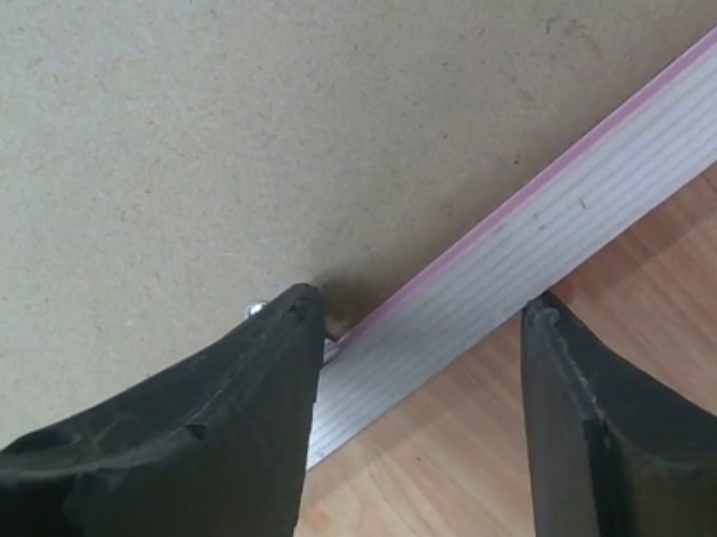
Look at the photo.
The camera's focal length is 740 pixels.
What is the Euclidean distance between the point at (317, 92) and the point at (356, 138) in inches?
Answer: Just about 0.5in.
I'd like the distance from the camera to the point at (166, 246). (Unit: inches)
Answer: 6.6in, roughly.
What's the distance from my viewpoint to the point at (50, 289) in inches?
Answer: Roughly 6.8in from the viewpoint.
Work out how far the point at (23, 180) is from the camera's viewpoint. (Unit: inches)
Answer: I'd estimate 6.6in.
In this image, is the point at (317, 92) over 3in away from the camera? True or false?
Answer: true
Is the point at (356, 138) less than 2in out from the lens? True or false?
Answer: false
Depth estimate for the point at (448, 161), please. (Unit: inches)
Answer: 5.6in.
